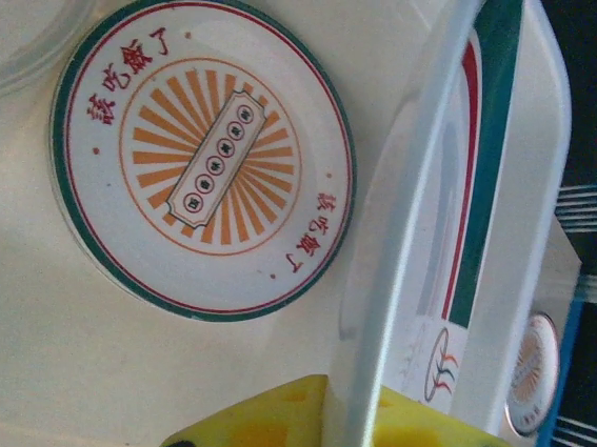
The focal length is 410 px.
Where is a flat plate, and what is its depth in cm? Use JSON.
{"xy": [203, 159], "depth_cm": 23.1}
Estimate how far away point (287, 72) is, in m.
0.254
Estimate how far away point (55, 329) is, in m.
0.223
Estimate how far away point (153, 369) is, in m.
0.255
